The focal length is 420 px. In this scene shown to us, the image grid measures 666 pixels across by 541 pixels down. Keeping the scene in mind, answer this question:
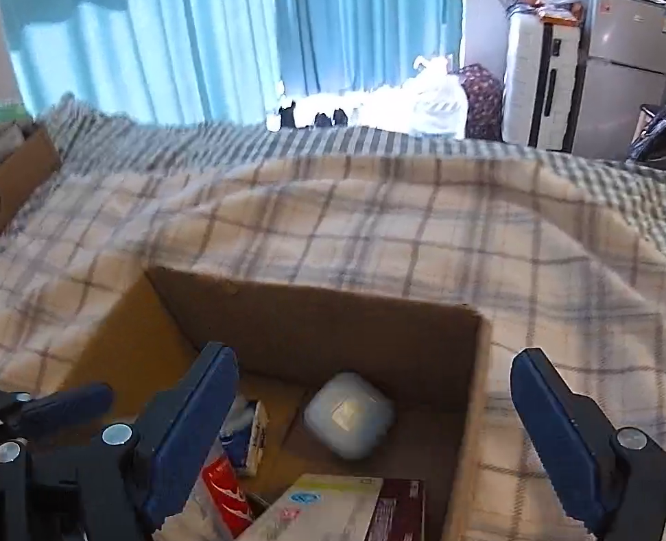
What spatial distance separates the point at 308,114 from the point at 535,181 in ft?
6.168

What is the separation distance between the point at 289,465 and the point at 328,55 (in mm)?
2259

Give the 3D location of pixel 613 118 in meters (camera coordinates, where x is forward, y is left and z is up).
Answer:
(1.451, -1.207, 0.643)

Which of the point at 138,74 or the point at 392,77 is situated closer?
the point at 138,74

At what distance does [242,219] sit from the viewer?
16.34 inches

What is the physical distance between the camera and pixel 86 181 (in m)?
0.536

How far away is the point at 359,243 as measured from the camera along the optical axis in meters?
0.381

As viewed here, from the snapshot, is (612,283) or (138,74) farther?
(138,74)

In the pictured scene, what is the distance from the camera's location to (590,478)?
6.5cm

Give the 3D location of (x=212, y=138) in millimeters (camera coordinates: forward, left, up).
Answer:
(592, 182, 193)

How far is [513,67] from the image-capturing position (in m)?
1.462

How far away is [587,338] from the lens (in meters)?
0.272

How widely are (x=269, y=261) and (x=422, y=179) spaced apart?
176mm

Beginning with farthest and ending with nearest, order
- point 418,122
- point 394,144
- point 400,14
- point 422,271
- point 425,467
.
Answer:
point 400,14
point 418,122
point 394,144
point 422,271
point 425,467

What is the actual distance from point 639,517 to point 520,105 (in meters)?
1.811

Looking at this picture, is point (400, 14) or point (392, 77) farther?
point (392, 77)

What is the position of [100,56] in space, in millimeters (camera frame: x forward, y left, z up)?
(956, 678, 581)

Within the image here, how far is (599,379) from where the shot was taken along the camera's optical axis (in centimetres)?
25.0

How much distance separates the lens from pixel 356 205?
41.7 cm

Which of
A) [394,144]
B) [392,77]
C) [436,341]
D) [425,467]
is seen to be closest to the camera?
[436,341]

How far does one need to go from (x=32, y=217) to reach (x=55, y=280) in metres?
0.246

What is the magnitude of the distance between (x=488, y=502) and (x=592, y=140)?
184.4 cm

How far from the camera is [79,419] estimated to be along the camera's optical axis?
0.179m
